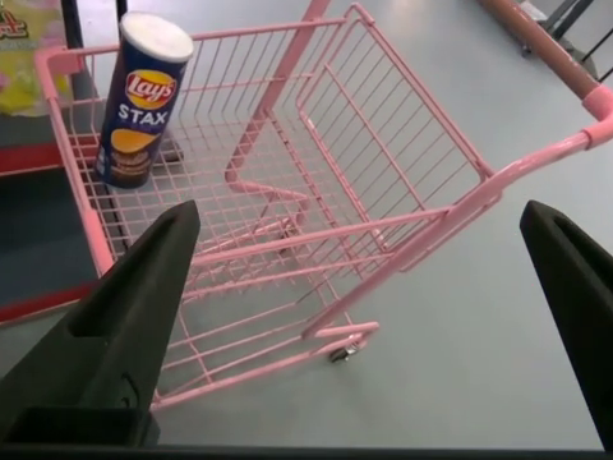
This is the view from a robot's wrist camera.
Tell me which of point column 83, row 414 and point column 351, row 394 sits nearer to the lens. point column 83, row 414
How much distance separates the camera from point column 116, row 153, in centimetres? 50.5
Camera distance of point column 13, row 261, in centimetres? 93.2
